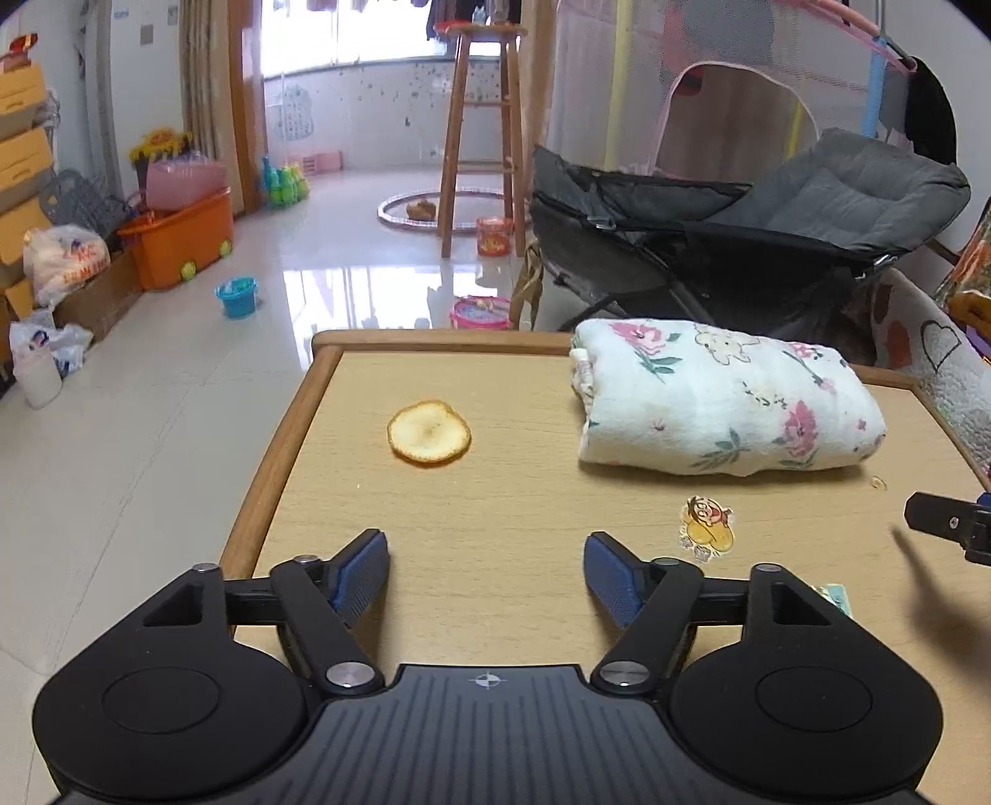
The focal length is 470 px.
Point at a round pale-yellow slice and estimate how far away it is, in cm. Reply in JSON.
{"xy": [429, 432], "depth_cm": 25.1}
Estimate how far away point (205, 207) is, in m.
1.467
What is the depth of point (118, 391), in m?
1.016
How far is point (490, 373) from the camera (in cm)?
29.8
